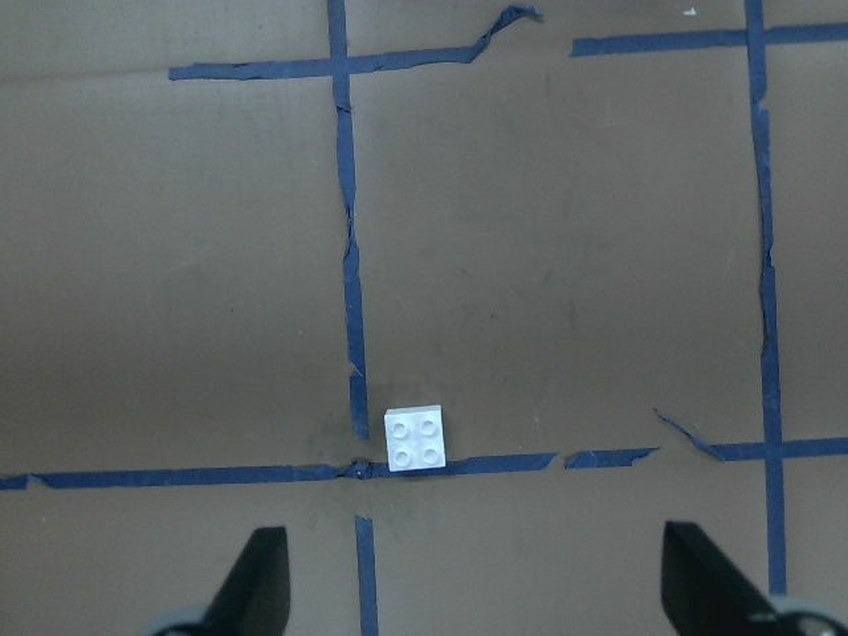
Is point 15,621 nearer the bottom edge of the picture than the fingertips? Yes.
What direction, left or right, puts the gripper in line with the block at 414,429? The block at 414,429? left.
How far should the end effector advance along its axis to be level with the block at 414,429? Roughly 18.2 cm.
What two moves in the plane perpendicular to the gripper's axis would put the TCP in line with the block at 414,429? Move 1.9 cm to the left and 2.5 cm down.
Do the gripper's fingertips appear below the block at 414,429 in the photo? Yes.
